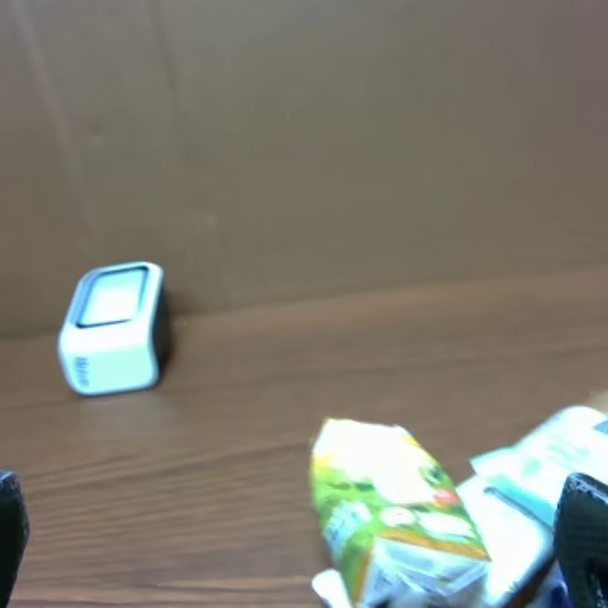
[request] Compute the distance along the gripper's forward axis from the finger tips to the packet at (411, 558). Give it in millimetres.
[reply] 97 mm
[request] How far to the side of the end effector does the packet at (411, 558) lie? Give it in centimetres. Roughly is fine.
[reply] right by 5 cm
